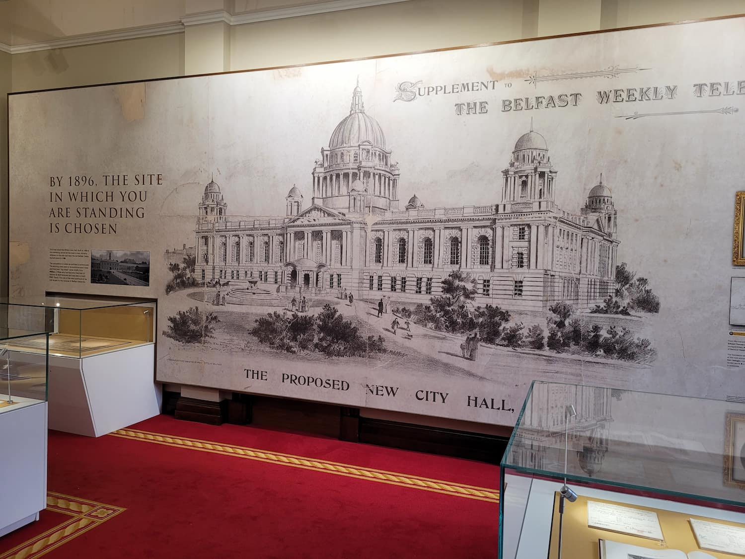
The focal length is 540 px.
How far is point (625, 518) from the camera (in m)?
1.92
